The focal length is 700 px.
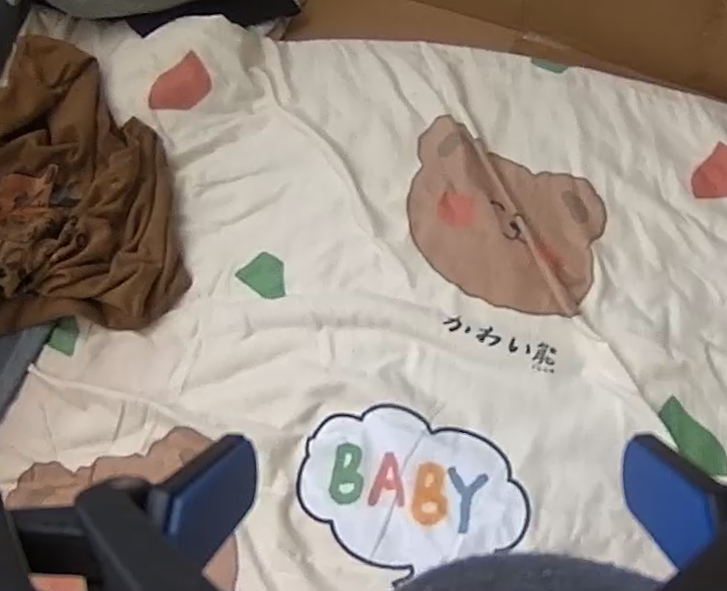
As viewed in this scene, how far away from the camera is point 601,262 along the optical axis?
59.9 centimetres

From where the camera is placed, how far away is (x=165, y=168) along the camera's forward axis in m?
0.653

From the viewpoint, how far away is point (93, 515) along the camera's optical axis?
8.7 centimetres

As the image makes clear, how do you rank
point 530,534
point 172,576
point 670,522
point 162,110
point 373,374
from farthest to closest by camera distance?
point 162,110 > point 373,374 > point 530,534 > point 670,522 > point 172,576

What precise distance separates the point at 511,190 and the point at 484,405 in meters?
0.216

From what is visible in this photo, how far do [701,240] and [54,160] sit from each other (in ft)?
2.123

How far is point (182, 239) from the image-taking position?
645 mm

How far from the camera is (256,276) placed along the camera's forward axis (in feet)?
2.045

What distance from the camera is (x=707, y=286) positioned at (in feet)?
1.878

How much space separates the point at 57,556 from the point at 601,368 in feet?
1.724

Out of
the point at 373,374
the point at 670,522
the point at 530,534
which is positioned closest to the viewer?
the point at 670,522

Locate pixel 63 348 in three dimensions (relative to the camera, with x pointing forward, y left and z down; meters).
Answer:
(0.592, 0.280, 0.050)

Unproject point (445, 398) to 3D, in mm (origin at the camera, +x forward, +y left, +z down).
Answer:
(557, -67, 85)

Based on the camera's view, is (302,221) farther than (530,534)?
Yes

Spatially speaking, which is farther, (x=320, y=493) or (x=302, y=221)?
(x=302, y=221)

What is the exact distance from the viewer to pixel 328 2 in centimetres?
81.8

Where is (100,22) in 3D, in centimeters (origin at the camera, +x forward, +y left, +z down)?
(70.7, 31.2, -31.0)

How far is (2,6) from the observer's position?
0.642 metres

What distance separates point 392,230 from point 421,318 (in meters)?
0.092

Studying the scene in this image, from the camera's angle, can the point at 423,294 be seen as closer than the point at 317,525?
No

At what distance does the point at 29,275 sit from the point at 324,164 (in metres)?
0.303

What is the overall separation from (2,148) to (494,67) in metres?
0.530

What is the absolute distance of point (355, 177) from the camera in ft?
2.154
